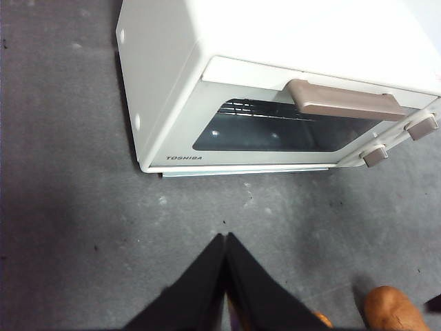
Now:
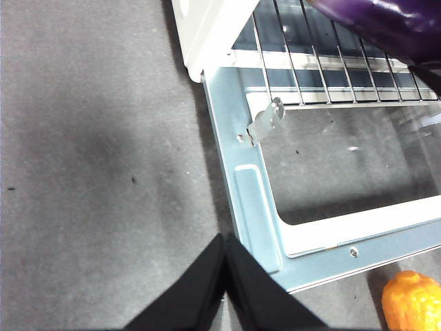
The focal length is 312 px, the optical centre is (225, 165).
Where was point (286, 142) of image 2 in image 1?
[215, 214]
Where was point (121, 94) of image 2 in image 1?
[89, 183]
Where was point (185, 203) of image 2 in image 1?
[135, 265]
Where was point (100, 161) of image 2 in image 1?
[71, 234]
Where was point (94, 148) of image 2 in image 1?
[67, 225]
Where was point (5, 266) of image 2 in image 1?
out of view
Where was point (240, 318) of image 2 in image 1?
on the gripper
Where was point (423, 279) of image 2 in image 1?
hidden
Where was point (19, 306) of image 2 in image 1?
out of view
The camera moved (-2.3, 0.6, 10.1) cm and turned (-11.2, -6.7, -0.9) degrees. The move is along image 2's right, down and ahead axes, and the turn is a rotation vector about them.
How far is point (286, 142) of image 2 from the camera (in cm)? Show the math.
Same point in image 1: (215, 214)
Lens distortion: small
Corrected for the turn = (215, 214) rotated by (11.2, 6.7, 0.9) degrees = (251, 153)
Shift in x = 251 - 286 = -35 px
Pixels from centre = 251 - 225 = 26 px
Depth = (focal length * move right - pixels from centre * move ahead) / shift = (312 * (-2.3) - 26 * 10.1) / (-35) = (-717.6 - 262.6) / (-35) = -980.2 / (-35) = 28.0 cm
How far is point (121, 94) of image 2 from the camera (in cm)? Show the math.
Same point in image 1: (89, 183)
Lens distortion: small
Corrected for the turn = (89, 183) rotated by (11.2, 6.7, 0.9) degrees = (130, 120)
Shift in y = 120 - 94 = 26 px
Pixels from centre = 120 - 165 = -45 px
Depth = (focal length * move down - pixels from centre * move ahead) / shift = (312 * 0.6 - (-45) * 10.1) / 26 = (187.2 - (-454.5)) / 26 = 641.7 / 26 = 24.7 cm
